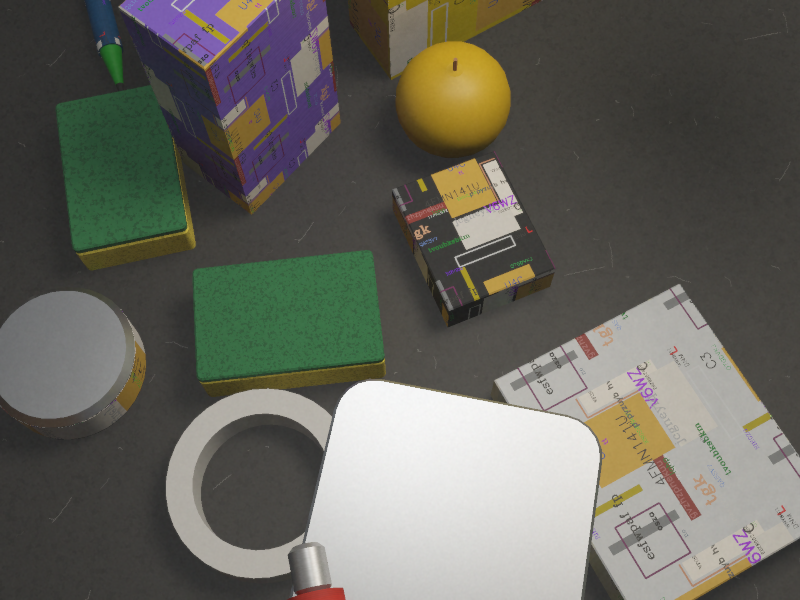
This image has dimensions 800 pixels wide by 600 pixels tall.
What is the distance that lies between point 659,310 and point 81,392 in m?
0.33

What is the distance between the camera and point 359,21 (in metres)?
0.68

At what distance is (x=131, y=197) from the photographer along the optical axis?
2.041ft

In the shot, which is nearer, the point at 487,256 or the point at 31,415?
the point at 31,415

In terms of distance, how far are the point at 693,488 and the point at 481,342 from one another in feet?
0.49

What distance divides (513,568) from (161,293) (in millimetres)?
390

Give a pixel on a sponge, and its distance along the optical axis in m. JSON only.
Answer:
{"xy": [287, 323], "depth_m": 0.587}

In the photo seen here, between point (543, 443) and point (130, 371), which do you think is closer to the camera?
point (543, 443)

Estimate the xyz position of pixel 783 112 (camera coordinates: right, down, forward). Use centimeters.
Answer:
(25.3, -12.4, 67.6)

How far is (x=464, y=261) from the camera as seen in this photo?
60.7 centimetres

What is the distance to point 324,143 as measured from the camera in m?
0.67

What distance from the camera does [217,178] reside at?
25.22 inches

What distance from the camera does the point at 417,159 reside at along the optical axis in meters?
0.67

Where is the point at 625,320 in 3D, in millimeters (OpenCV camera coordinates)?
(130, 12, 590)

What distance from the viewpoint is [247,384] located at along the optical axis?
59.1 cm

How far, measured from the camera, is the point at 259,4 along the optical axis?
1.701 feet

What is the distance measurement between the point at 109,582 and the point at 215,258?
0.20 meters

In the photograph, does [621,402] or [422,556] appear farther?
[621,402]
